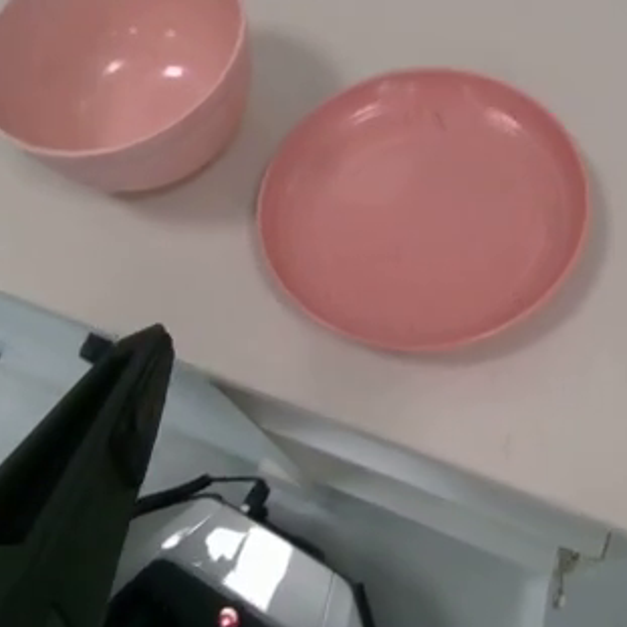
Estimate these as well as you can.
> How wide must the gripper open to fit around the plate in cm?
17.0cm
